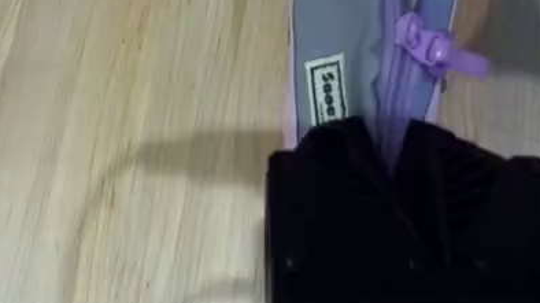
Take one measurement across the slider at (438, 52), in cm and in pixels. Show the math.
Real span: about 1.5 cm
Edge pixels: (426, 71), (449, 36)
Span in the image = sqrt((449 - 426)^2 + (71 - 36)^2) = 42 px
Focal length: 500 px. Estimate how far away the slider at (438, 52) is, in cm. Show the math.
Distance = focal length * real span / span in the image = 500 * 1.5 / 42 = 17.9 cm
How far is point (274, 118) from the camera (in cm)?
27.8
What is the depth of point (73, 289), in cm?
27.0
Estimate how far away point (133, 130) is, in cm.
28.4
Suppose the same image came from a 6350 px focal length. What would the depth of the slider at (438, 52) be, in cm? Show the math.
Distance = focal length * real span / span in the image = 6350 * 1.5 / 42 = 226.8 cm
